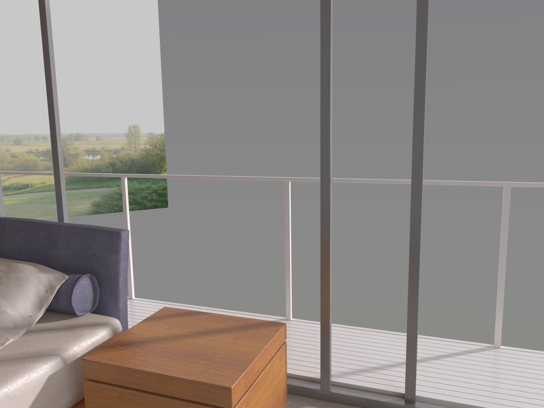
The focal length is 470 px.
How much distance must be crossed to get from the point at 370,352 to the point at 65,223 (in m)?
1.87

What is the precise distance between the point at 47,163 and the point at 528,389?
21.2 meters

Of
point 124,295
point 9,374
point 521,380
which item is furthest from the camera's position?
point 521,380

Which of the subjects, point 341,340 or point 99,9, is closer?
point 341,340

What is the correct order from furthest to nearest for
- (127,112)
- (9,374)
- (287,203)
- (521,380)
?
(127,112)
(287,203)
(521,380)
(9,374)

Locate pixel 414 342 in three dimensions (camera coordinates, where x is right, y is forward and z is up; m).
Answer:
(0.69, 2.29, -0.67)

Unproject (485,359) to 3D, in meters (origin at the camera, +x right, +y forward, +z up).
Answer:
(1.23, 2.71, -0.90)

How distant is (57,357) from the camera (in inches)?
71.3

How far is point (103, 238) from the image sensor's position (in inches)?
89.7

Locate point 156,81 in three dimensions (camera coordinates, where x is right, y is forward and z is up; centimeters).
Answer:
(-542, 2221, 577)

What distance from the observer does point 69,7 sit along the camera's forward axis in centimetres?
1998

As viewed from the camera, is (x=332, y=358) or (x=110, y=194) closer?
(x=332, y=358)

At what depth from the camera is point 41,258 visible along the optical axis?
7.90 ft

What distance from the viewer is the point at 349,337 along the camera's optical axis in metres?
3.04

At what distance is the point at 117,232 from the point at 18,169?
20.2 metres

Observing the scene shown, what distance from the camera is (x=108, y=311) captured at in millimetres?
2277

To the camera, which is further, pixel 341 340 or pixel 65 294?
pixel 341 340

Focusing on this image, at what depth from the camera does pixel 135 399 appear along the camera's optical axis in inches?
67.3

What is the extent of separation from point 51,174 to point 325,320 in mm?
2698

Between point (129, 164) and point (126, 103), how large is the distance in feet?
9.12

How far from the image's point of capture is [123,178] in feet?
11.9

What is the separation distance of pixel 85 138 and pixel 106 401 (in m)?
21.0

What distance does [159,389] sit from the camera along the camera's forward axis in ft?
5.46
